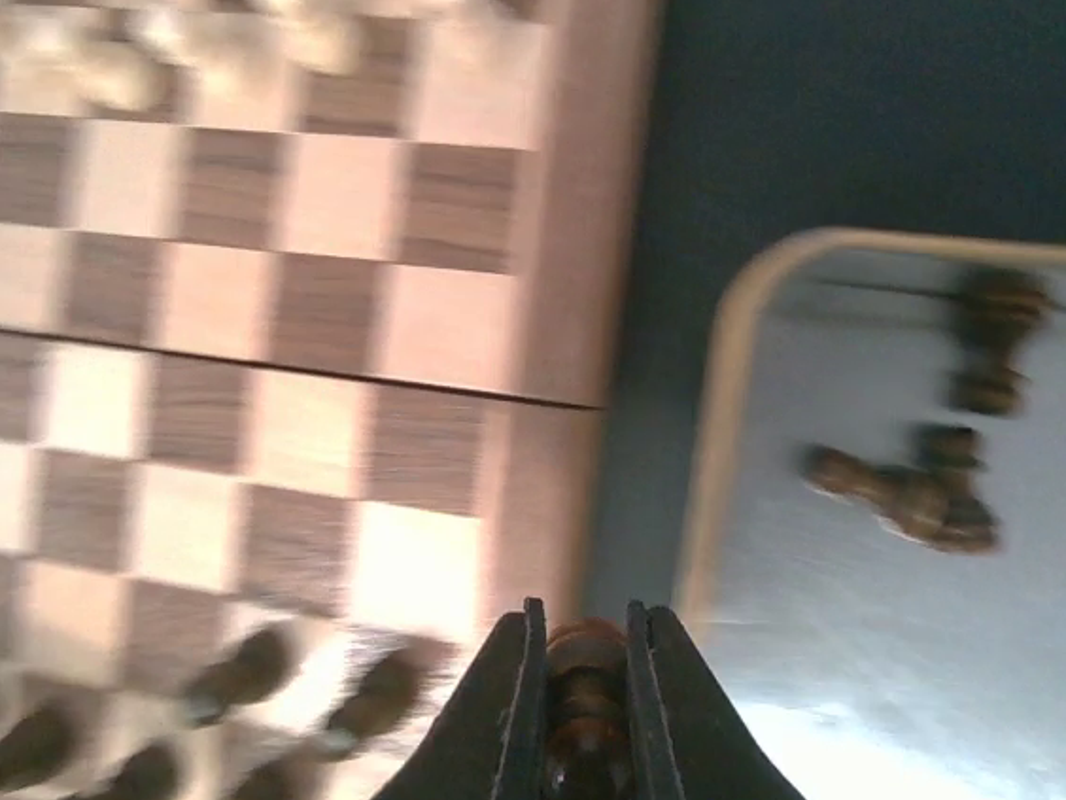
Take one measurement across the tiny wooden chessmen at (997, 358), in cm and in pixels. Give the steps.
Real span ≈ 3.2 cm
Edge pixels: (991, 415), (1008, 270)
Span in pixels = √((1008 − 991)² + (415 − 270)²) = 146 px
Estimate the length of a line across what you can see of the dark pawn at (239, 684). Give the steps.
Real span ≈ 1.3 cm
Edge pixels: (222, 660), (253, 703)
Span in pixels = √((253 − 222)² + (703 − 660)²) = 53 px
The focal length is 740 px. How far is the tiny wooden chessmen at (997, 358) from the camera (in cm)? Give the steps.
Depth = focal length × real span / span in pixels = 740 × 3.2 / 146 = 16.2 cm
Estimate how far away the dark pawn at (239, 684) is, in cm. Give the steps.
Depth = focal length × real span / span in pixels = 740 × 1.3 / 53 = 18.2 cm
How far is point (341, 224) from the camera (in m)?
0.180
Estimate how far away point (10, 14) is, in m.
0.199
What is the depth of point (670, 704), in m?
0.066
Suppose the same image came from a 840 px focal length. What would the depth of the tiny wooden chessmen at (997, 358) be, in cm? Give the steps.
Depth = focal length × real span / span in pixels = 840 × 3.2 / 146 = 18.4 cm
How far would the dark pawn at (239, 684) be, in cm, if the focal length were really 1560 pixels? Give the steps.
Depth = focal length × real span / span in pixels = 1560 × 1.3 / 53 = 38.3 cm
